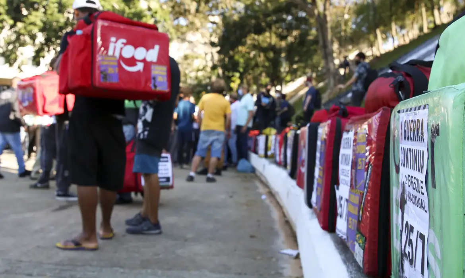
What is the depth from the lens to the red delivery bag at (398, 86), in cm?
260.7
